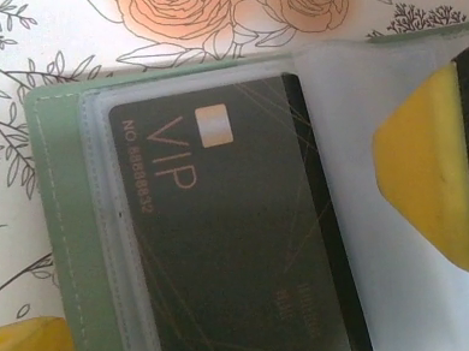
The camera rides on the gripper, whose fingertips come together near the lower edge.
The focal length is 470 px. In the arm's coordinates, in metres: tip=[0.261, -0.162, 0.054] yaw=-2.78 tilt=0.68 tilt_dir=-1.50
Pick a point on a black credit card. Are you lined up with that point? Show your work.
Black credit card: pixel (260, 322)
Where the gripper would land if lowered straight down: (275, 315)
Gap right in the picture ≈ -0.004 m
Gap up in the picture ≈ -0.002 m
Picture right, in the arm's axes = (cos(yaw), sin(yaw)) = (cos(-2.78), sin(-2.78)) = (-0.935, -0.354)
Picture up, in the arm's axes = (-sin(yaw), cos(yaw)) = (0.354, -0.935)
Move = gap right × picture right + gap up × picture up = -0.004 × (-0.935, -0.354) + (-0.002) × (0.354, -0.935) = (0.003, 0.003) m
Goal = tip + move = (0.261, -0.162) + (0.003, 0.003) = (0.264, -0.159) m
Length of the move = √(0.003² + 0.003²) = 0.004 m
Lined up (within 0.02 m)? 0.004 < 0.02, so yes
